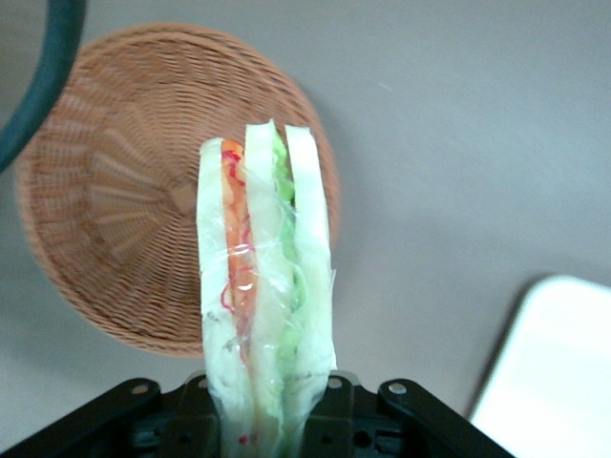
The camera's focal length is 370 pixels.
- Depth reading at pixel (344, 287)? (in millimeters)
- It's roughly 380 millimeters from the lens.
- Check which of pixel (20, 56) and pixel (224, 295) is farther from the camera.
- It's pixel (20, 56).
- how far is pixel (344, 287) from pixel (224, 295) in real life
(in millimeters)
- It's about 275 millimeters.
